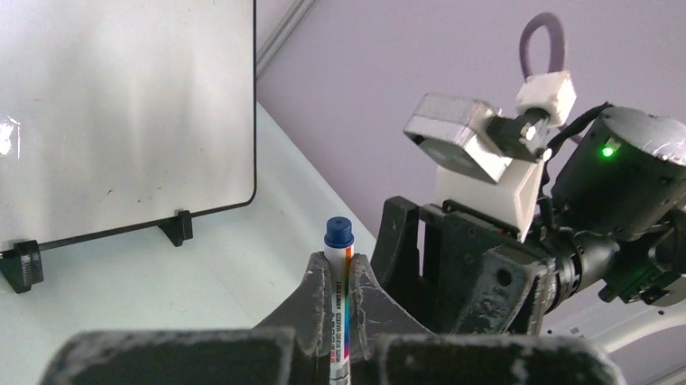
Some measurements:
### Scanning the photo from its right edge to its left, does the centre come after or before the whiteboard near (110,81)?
before

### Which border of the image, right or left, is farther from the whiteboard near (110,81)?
right

